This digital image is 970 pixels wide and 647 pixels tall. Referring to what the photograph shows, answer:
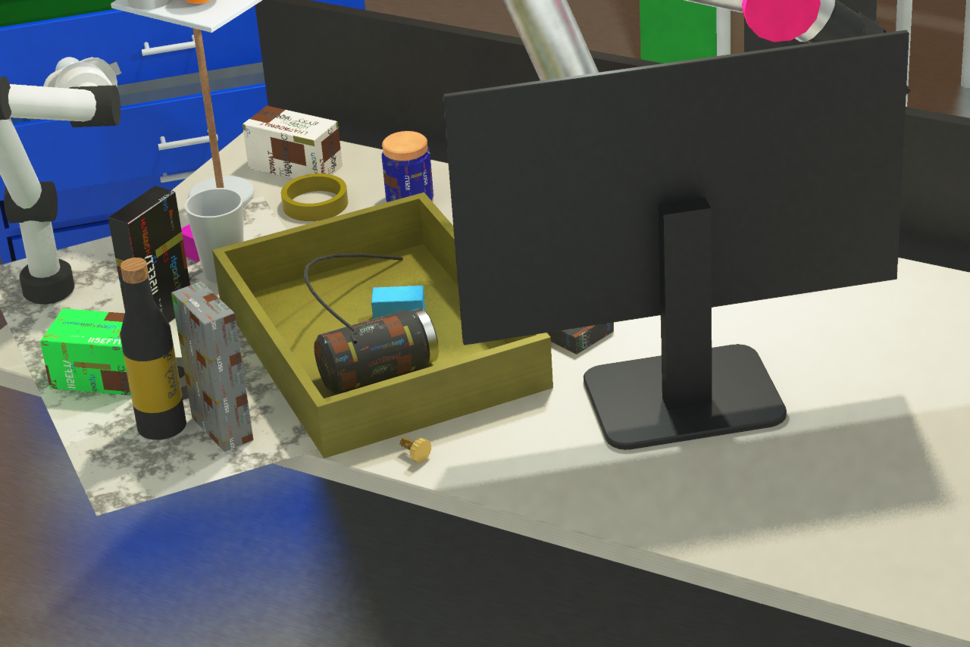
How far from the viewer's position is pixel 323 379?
2.703m

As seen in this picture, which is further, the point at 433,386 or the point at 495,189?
the point at 433,386

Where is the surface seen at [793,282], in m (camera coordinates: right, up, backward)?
(0.364, 0.048, -2.581)

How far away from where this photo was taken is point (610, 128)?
2425mm

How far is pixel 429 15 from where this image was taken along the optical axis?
504.8 cm

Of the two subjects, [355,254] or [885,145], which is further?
[355,254]

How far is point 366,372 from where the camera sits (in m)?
2.669

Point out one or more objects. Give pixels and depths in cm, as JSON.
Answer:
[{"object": "box", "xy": [212, 365], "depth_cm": 254.7}, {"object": "bottle", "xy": [149, 357], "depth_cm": 257.9}]

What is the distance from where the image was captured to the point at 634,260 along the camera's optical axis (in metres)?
2.524

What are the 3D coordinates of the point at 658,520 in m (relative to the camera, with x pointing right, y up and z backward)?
(0.195, -0.221, -2.456)

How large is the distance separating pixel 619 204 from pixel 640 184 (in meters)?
0.034

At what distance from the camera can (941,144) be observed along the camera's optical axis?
9.284 ft

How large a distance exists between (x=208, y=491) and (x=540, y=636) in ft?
2.184

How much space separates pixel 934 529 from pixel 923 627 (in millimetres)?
163

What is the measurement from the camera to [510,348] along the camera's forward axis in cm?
262.7

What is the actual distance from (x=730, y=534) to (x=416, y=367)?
1.595ft

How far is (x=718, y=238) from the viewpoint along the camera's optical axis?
252.9 centimetres

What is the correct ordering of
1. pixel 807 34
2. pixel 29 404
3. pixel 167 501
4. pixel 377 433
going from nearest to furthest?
pixel 377 433 < pixel 807 34 < pixel 167 501 < pixel 29 404
